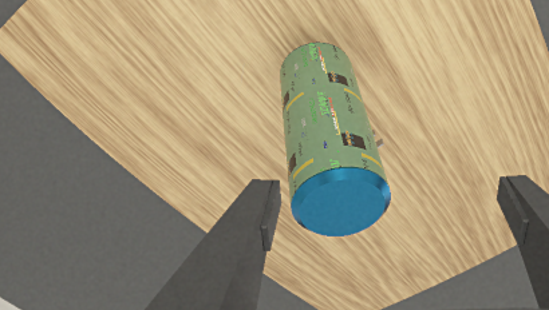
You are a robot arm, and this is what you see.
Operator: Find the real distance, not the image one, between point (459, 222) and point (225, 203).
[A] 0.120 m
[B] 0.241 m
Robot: [B]
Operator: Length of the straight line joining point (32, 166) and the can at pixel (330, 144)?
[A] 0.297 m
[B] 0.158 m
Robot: [A]
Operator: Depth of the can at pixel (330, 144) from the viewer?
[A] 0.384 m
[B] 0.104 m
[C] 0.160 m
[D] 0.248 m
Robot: [D]
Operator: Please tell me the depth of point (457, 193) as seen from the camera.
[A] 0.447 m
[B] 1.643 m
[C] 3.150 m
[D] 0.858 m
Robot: [A]
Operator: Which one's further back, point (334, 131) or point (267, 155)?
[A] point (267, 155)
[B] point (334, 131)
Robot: [A]
